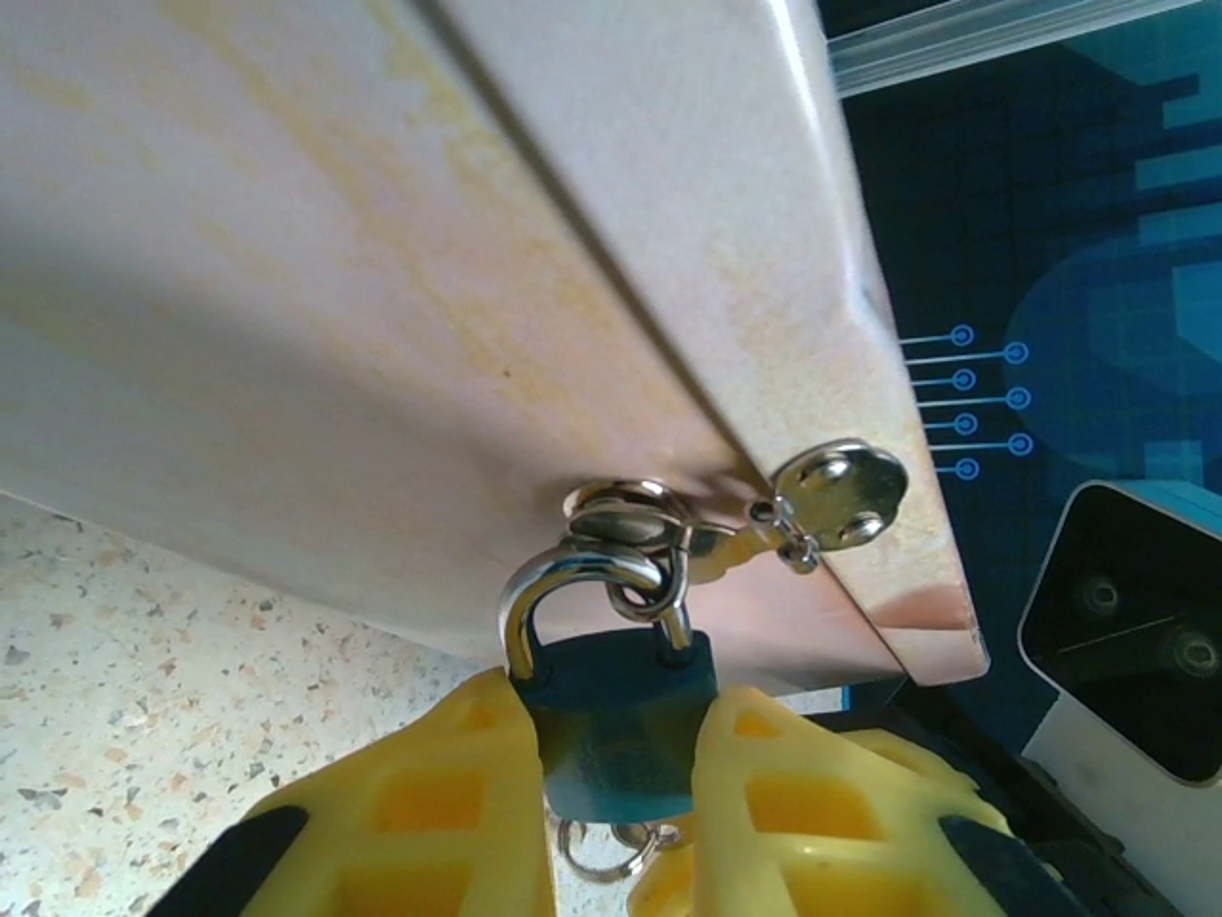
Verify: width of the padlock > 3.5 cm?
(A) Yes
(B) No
(B)
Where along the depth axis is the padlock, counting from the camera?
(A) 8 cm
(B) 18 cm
(A)
